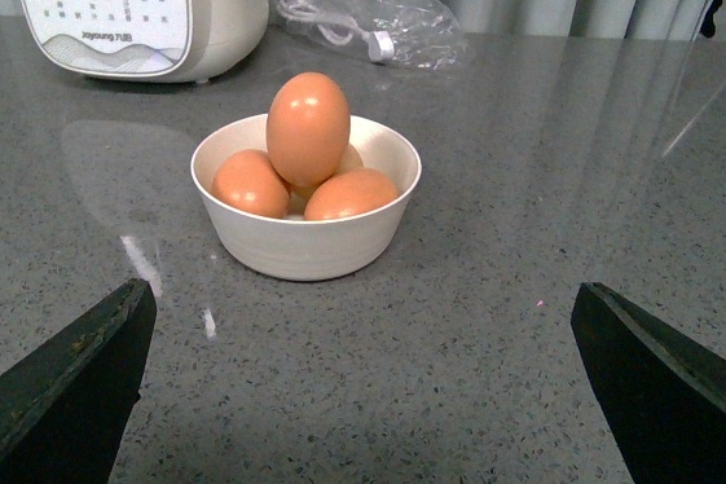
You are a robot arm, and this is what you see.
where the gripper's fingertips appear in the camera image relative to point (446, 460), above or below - above
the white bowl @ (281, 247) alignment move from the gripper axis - left 0.023 m, down 0.076 m
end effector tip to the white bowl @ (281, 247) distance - 0.140 m
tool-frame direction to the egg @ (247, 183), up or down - down
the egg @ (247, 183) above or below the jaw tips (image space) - above
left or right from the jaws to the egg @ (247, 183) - left
